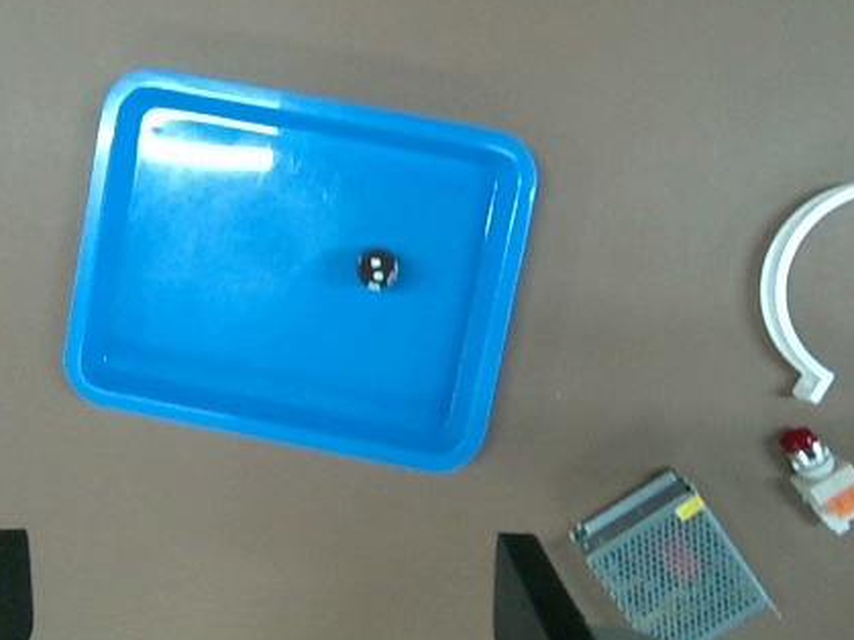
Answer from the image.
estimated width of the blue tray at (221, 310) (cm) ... 33
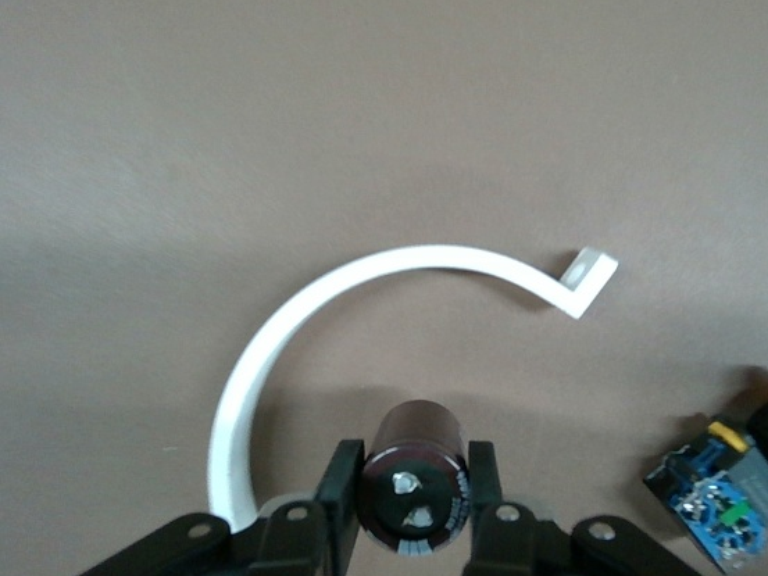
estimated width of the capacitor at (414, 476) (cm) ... 3
